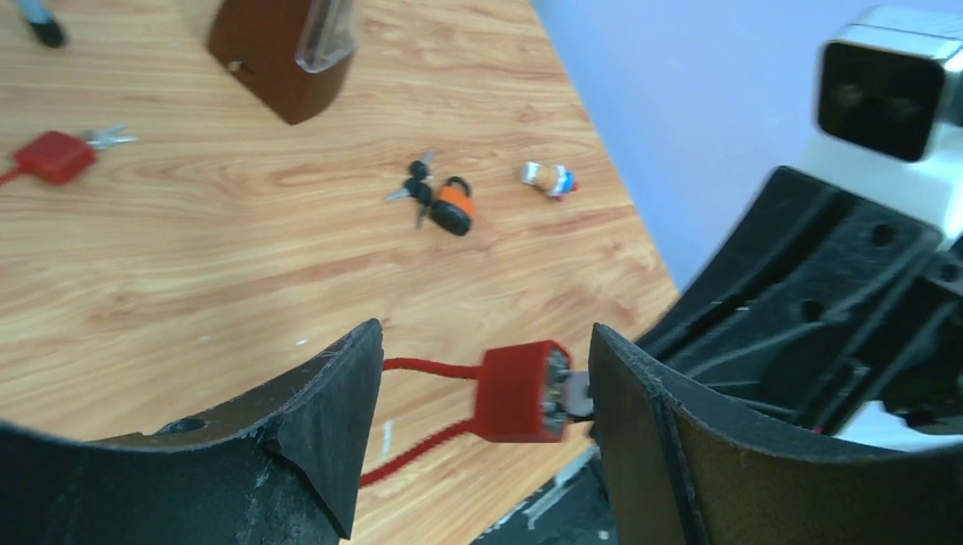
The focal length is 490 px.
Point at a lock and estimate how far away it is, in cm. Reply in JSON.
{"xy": [452, 207], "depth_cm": 52.0}
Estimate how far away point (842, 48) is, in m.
0.17
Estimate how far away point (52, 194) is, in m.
0.33
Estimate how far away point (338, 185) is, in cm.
47.6
